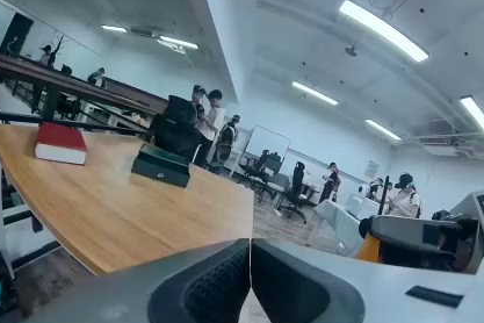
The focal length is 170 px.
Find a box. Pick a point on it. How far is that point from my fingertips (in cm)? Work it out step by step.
Where the fingertips would meet: at (257, 234), depth: about 11.0 cm
Box: at (164, 172), depth: about 66.1 cm
Ahead = object depth - fingertip depth = 66.1 - 11.0 = 55.1 cm
Right of the fingertips: about -33.1 cm
Down from the fingertips: about 2.2 cm
Total distance = sqrt(ahead^2 + right^2 + down^2) = sqrt(55.1^2 + (-33.1)^2 + 2.2^2) = 64.3 cm
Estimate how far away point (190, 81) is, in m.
4.838
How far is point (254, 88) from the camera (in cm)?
504.0
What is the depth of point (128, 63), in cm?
455.7
